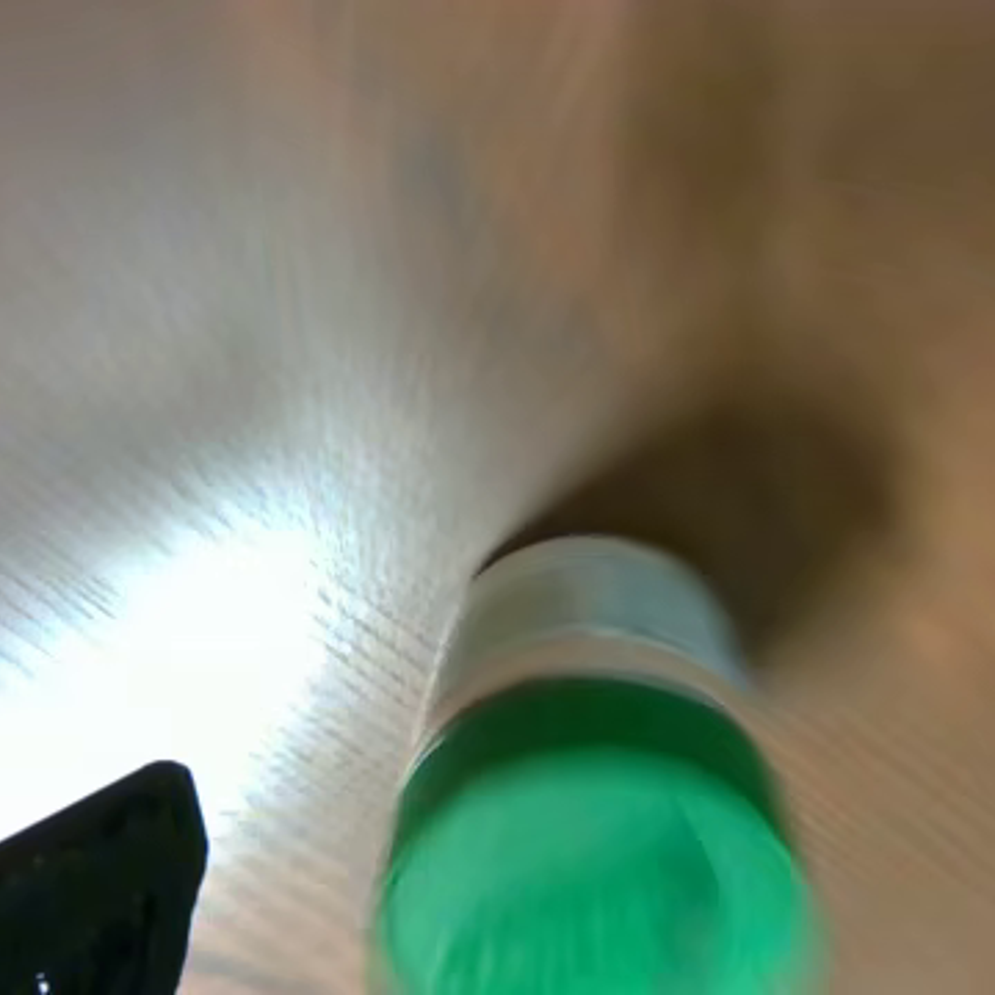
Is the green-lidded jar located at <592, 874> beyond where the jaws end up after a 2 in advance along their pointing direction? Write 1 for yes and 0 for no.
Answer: 0
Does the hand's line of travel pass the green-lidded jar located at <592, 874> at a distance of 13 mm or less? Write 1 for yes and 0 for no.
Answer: 0
